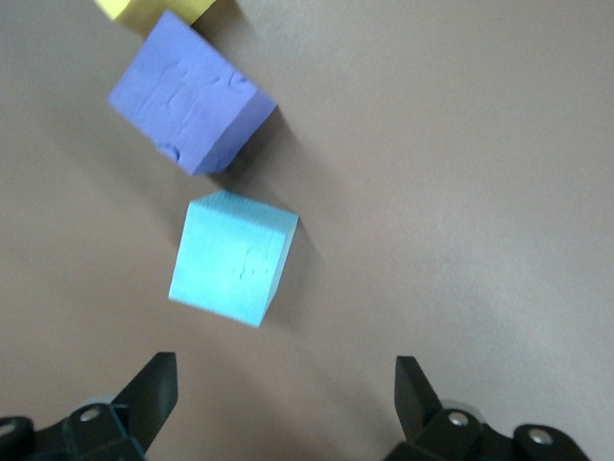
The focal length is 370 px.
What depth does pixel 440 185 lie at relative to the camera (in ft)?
0.83

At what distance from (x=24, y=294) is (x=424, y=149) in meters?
0.33

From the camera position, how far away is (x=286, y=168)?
0.855 feet

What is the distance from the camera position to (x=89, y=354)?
1.013ft

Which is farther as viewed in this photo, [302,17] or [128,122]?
[128,122]

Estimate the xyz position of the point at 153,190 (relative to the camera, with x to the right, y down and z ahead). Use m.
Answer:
(-0.116, -0.032, 0.273)

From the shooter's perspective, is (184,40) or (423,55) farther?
(423,55)

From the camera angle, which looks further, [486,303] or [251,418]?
[251,418]

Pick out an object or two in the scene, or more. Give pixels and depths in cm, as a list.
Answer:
- loose light blue block (232, 256): 21.7 cm
- purple block (190, 107): 20.1 cm

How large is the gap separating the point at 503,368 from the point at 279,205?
0.21 meters

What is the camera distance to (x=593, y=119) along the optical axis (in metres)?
0.24

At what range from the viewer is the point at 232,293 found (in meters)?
0.22

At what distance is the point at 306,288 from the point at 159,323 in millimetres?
123

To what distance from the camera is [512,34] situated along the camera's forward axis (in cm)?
23.0

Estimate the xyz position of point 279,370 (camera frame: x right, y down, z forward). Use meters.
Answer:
(-0.024, 0.108, 0.296)

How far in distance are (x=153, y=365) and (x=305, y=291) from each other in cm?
15.3

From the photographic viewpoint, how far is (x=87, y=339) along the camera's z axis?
0.31 meters

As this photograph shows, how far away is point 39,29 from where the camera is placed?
255mm
